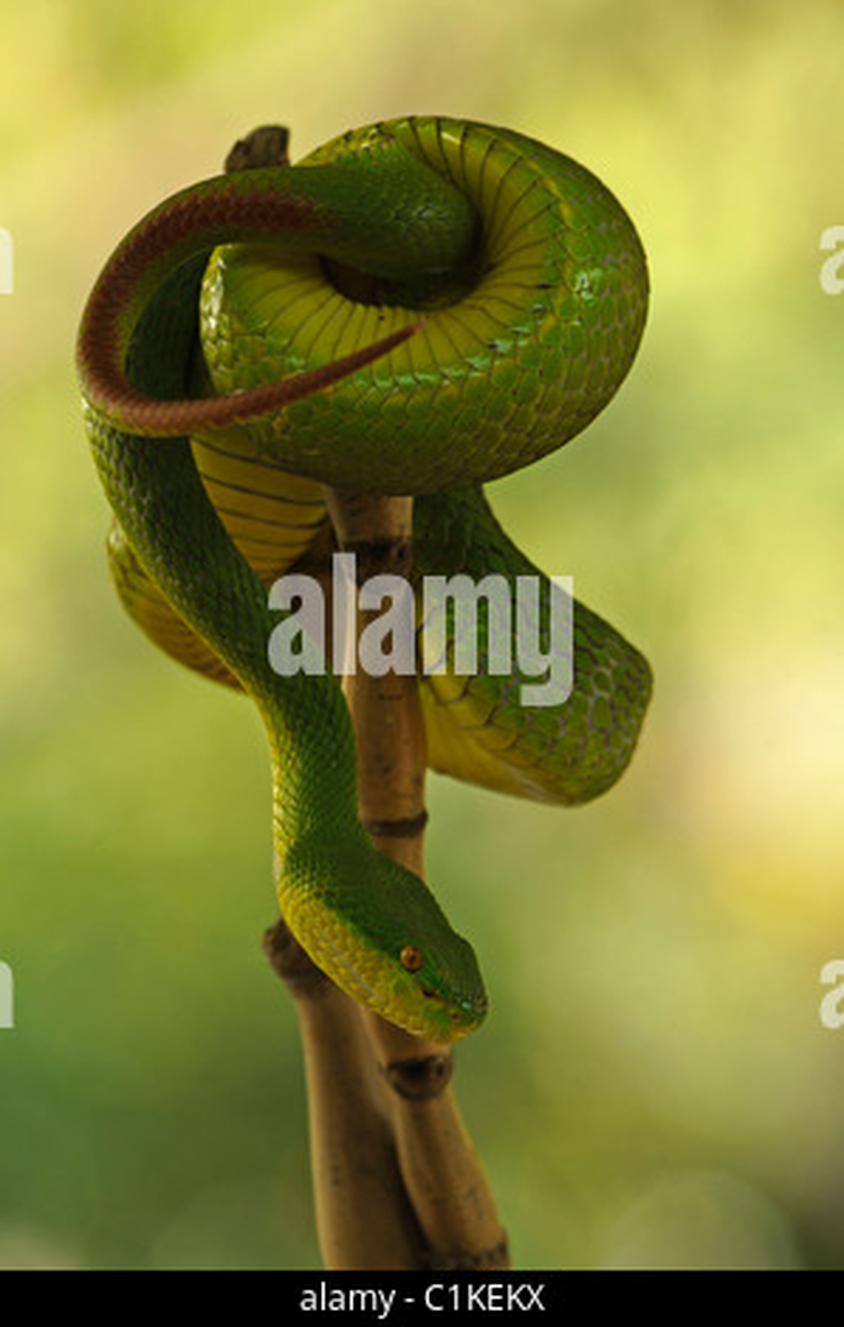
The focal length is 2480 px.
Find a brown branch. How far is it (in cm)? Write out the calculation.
Position in the image: (354, 1051)
Opposite edges: (278, 128), (405, 1263)
Size in pixels = √((405 - 278)² + (1263 - 128)²) = 1142 px
Physical size ≈ 19.0 cm
Depth = focal length × physical size / size in pixels = 2480 × 19.0 / 1142 = 41.3 cm
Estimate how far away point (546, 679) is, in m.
0.39
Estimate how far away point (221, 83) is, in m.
0.55
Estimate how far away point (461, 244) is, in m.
0.34
